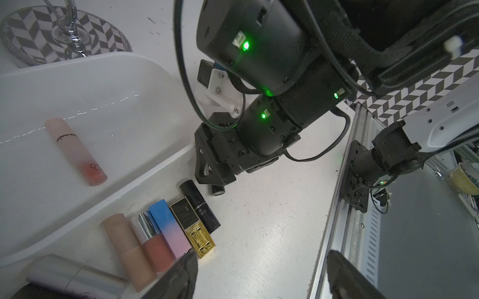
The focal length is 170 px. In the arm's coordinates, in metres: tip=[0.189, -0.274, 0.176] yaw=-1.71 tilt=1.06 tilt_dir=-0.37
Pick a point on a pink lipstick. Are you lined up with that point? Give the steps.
Pink lipstick: pixel (75, 150)
Spot straight below the gripper: (209, 263)
Offset right in the image ≈ -0.185 m
Offset up in the image ≈ 0.115 m
Image right, in the arm's axes = (cos(yaw), sin(yaw)) = (cos(-1.71), sin(-1.71)) = (-0.139, -0.990)
Image up, in the arm's axes = (-sin(yaw), cos(yaw)) = (0.990, -0.139)
Move = offset right × image right + offset up × image up = -0.185 × (-0.139, -0.990) + 0.115 × (0.990, -0.139) = (0.140, 0.167) m
Target = tip + move = (0.189, -0.274) + (0.140, 0.167) = (0.329, -0.107) m
Distance to move = √(0.140² + 0.167²) = 0.218 m
Lined up (within 0.02 m)? 0.218 ≥ 0.02, so no
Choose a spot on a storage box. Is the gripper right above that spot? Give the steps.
Storage box: pixel (116, 77)
Spot straight below the gripper: (209, 263)
Offset right in the image ≈ -0.173 m
Offset up in the image ≈ 0.226 m
Image right, in the arm's axes = (cos(yaw), sin(yaw)) = (cos(-1.71), sin(-1.71)) = (-0.139, -0.990)
Image up, in the arm's axes = (-sin(yaw), cos(yaw)) = (0.990, -0.139)
Move = offset right × image right + offset up × image up = -0.173 × (-0.139, -0.990) + 0.226 × (0.990, -0.139) = (0.248, 0.140) m
Target = tip + move = (0.189, -0.274) + (0.248, 0.140) = (0.437, -0.134) m
Distance to move = √(0.248² + 0.140²) = 0.285 m
Lined up (within 0.02 m)? 0.285 ≥ 0.02, so no
